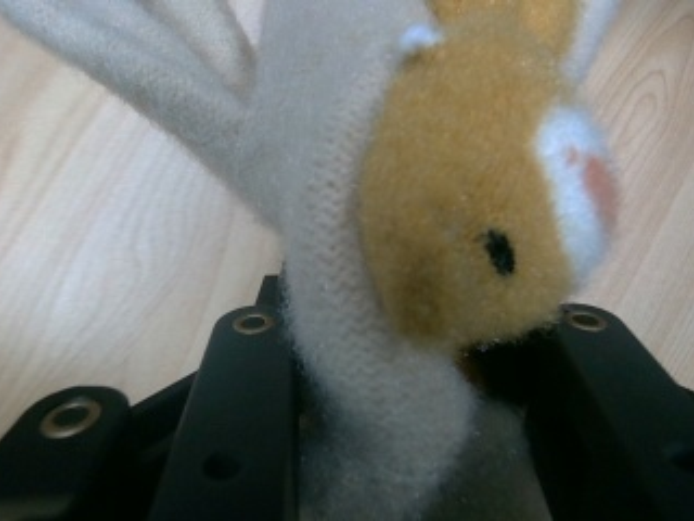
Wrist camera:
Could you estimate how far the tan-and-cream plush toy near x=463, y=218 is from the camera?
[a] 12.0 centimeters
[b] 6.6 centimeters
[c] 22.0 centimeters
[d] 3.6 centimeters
b
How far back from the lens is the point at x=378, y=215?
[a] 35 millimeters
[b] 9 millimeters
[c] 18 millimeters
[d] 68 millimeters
d
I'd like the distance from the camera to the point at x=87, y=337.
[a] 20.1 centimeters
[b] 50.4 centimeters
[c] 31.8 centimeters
a
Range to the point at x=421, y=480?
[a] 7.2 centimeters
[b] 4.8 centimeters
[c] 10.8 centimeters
a
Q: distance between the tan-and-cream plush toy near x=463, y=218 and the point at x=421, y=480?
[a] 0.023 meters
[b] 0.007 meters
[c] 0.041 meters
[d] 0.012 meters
c
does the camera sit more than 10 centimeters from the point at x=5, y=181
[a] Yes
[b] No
a
